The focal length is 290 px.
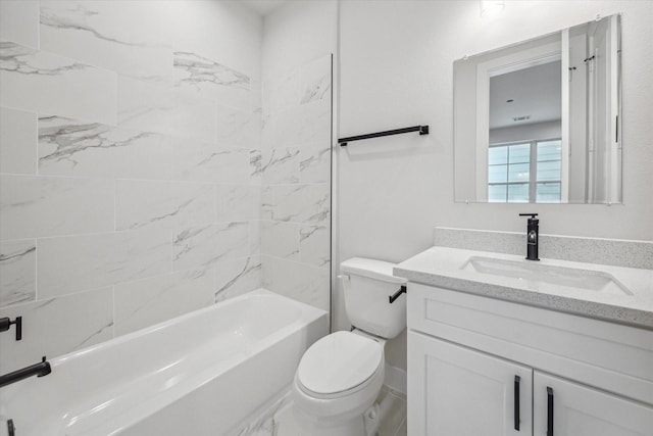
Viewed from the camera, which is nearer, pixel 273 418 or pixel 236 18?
pixel 273 418

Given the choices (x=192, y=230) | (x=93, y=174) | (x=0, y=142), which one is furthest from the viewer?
(x=192, y=230)

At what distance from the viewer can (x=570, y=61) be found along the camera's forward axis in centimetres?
120

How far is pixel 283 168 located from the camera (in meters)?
2.24

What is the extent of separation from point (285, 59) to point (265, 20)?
45 centimetres

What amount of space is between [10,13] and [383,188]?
6.47ft

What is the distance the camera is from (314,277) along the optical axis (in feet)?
6.87

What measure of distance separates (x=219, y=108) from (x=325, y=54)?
85 centimetres

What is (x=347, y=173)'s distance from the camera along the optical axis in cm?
192

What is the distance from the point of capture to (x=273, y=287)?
2.36 m

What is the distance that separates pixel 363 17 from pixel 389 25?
211mm

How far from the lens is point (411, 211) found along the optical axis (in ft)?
5.40

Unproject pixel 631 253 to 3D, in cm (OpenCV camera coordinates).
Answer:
(116, 14, 109)

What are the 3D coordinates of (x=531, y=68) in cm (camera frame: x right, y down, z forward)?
(92, -67, 129)

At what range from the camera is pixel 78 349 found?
1.51 m

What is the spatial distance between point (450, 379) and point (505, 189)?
2.88 ft

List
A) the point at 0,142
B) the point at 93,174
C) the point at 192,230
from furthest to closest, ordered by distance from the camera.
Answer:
the point at 192,230 → the point at 93,174 → the point at 0,142

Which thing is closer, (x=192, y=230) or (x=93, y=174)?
(x=93, y=174)

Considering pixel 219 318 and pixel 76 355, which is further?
pixel 219 318

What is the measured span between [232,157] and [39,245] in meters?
1.19

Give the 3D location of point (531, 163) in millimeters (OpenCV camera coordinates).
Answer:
(913, -241, 1283)

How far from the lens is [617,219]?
1132 mm

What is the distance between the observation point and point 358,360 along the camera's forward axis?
134 centimetres
